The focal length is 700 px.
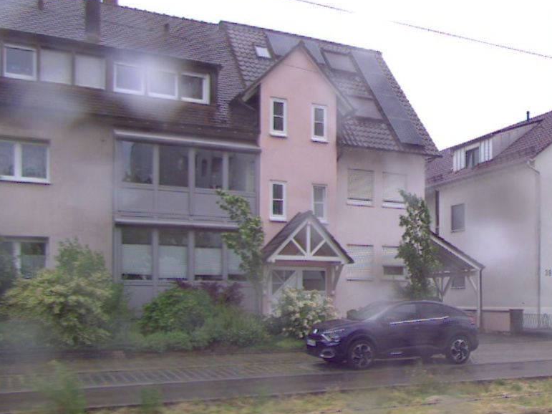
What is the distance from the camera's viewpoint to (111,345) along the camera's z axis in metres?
18.4

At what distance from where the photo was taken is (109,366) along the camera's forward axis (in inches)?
616

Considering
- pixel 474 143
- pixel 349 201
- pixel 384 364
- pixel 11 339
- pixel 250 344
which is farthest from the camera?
pixel 474 143

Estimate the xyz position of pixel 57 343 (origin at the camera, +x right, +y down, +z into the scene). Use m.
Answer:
(-5.09, 3.19, 18.11)

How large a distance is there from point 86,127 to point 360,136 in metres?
8.98

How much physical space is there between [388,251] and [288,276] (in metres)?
4.39

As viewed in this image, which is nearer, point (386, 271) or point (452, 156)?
point (386, 271)

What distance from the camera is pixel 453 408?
895 cm

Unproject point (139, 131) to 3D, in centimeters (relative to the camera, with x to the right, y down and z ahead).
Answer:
(-399, -216, 2330)

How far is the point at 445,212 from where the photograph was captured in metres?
36.2

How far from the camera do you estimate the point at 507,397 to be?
31.5ft

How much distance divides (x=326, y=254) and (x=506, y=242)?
35.3ft

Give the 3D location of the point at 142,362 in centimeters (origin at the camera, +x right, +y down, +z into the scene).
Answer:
(-288, 328, 1618)

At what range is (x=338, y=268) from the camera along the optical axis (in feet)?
84.8

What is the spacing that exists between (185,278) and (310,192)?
5.29 metres

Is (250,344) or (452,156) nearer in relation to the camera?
(250,344)

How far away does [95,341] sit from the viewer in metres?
18.3

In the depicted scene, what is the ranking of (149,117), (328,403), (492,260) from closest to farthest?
(328,403), (149,117), (492,260)

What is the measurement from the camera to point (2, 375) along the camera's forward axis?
14625mm

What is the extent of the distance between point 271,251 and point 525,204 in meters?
12.9

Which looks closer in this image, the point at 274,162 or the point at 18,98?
the point at 18,98

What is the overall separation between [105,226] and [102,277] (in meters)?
3.13

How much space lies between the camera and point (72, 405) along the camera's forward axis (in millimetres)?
9435
